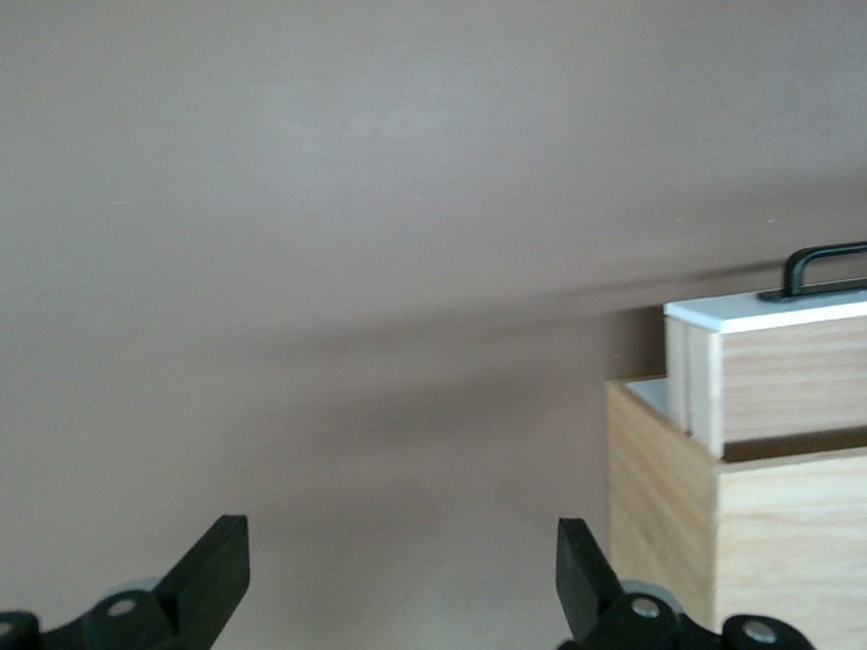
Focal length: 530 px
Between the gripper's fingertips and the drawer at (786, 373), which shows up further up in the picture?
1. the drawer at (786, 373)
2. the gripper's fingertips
1
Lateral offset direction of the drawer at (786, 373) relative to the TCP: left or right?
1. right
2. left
1
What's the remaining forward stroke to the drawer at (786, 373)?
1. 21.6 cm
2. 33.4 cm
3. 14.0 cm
1
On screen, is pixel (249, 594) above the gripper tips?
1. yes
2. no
2
